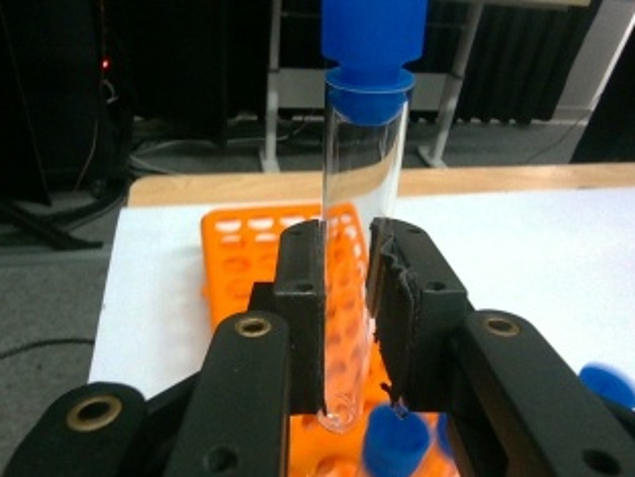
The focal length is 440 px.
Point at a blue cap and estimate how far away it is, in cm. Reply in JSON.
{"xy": [396, 441], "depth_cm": 10.8}
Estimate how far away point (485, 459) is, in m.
0.07
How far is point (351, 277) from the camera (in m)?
0.08
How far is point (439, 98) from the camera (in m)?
1.83
